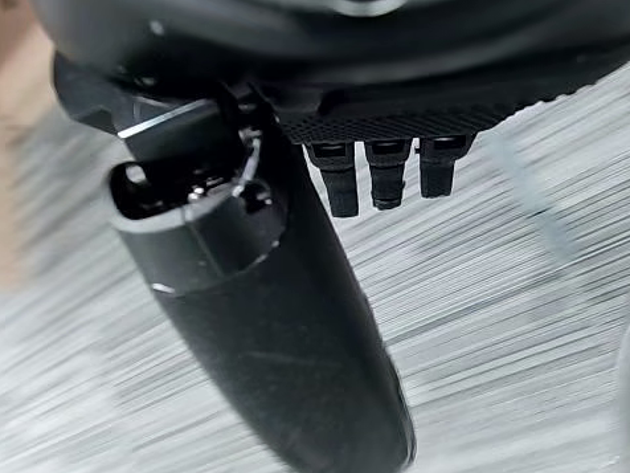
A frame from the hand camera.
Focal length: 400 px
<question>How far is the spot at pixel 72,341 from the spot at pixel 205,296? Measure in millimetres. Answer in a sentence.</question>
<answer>The actual distance between the spot at pixel 72,341 and the spot at pixel 205,296 is close to 1115 millimetres.</answer>
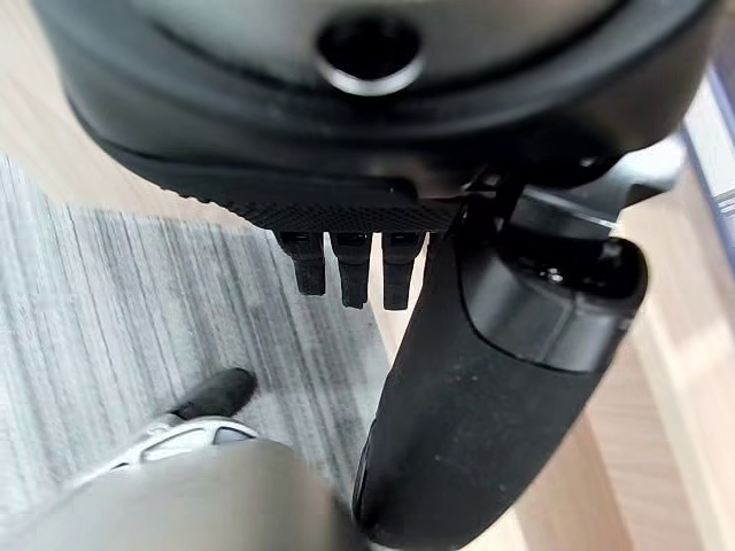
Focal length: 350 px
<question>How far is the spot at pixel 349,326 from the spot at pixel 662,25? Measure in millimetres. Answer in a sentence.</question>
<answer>The actual distance between the spot at pixel 349,326 and the spot at pixel 662,25 is close to 595 millimetres.</answer>
